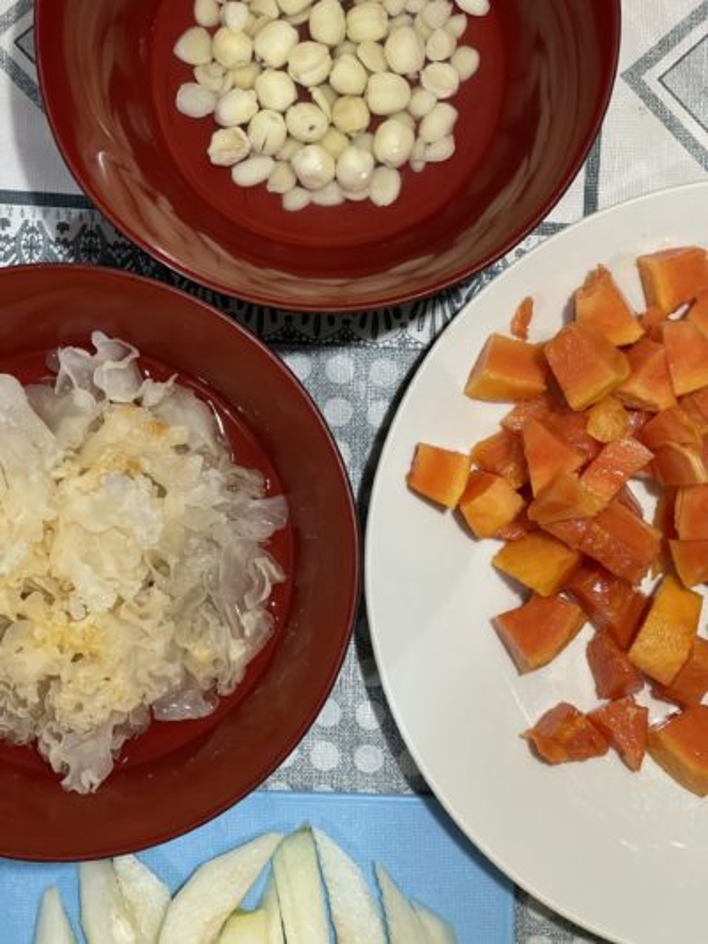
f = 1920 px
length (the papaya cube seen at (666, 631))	3 centimetres
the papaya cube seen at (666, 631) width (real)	2 centimetres
